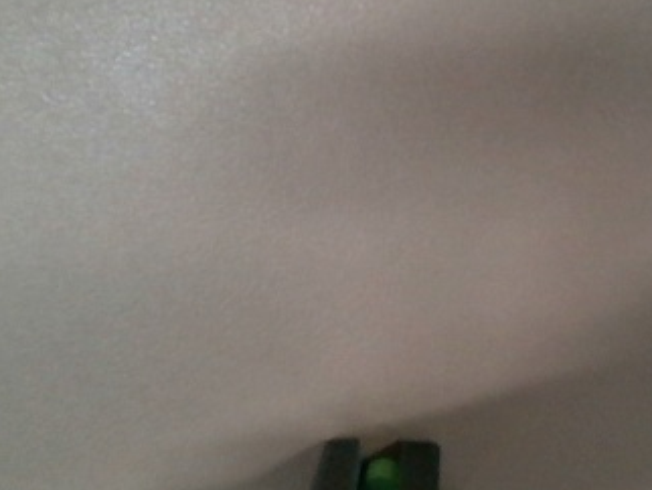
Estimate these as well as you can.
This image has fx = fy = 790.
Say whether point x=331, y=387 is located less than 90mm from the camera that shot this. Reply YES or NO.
NO.
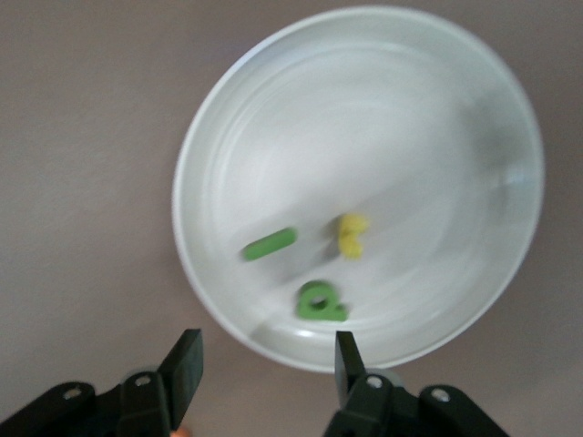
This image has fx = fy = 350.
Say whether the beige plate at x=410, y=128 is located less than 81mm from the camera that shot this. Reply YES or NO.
NO.
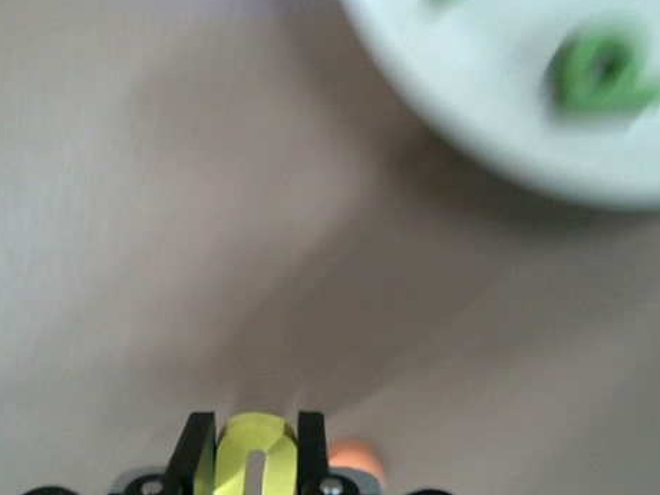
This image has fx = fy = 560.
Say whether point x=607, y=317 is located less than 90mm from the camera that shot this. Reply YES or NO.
NO.
